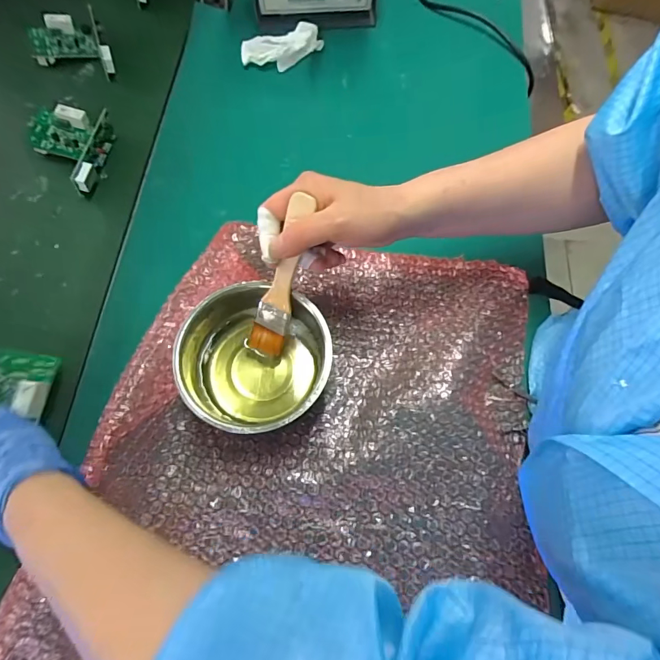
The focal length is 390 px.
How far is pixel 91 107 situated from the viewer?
48.4cm

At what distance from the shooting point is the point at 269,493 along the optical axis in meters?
0.334

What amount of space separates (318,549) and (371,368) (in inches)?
6.40

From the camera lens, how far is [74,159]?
45.5 centimetres

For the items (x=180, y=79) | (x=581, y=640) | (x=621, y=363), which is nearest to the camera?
(x=581, y=640)

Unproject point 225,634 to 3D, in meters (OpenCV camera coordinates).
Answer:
(-0.040, 0.115, 0.148)

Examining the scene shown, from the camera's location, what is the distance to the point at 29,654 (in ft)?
0.897

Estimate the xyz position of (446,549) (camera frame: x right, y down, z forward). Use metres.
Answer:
(0.097, 0.184, 0.328)

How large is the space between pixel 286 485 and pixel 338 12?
1.953 ft

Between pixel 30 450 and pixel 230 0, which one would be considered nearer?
pixel 30 450

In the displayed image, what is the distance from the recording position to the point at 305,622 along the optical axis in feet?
0.486

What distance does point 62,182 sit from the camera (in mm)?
451

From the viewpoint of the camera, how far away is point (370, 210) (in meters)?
0.286

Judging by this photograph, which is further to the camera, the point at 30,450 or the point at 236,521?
the point at 236,521

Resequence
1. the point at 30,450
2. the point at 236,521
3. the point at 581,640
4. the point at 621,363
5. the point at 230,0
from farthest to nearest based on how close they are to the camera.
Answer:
the point at 230,0 > the point at 236,521 > the point at 30,450 > the point at 621,363 > the point at 581,640

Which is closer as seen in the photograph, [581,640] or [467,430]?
[581,640]

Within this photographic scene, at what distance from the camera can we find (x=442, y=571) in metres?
0.320

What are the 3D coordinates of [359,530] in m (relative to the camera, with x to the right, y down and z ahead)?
(0.025, 0.170, 0.333)

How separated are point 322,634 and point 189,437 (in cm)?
24.6

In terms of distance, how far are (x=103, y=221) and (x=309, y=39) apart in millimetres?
344

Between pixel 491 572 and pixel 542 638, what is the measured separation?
22.4 cm

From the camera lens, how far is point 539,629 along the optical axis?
0.440 feet

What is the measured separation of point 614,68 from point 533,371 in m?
1.814
